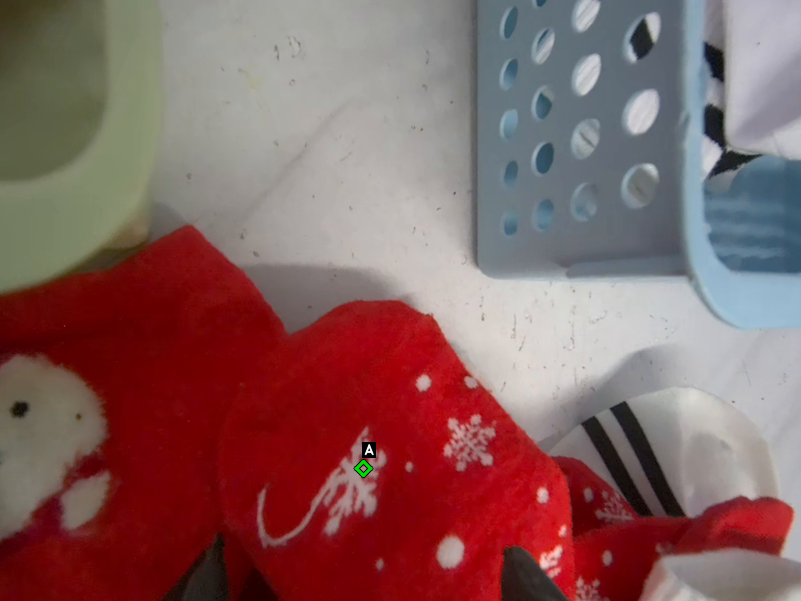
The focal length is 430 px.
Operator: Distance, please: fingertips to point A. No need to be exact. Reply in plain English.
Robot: I estimate 2 cm.
